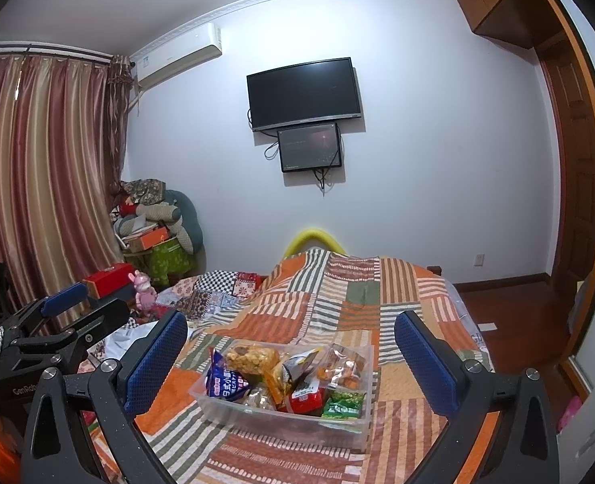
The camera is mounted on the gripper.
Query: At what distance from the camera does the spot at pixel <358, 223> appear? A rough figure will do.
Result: 5 ft
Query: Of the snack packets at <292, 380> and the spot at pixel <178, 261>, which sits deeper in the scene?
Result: The spot at pixel <178, 261>
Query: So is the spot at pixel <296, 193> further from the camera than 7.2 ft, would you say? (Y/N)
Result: N
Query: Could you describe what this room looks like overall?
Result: It looks like a bedroom with pale walls, striped curtains and a bed under a patchwork-style cover. Two dark screens and an air conditioner are mounted up high, and stuffed toys are piled in the corner. Black and blue gripper jaws reach in from the sides, with a clear container of packaged items between them.
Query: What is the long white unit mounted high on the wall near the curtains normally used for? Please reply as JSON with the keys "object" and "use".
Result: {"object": "air conditioner", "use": "cooling or heating the air in a room"}
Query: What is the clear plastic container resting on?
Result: The patterned bed cover
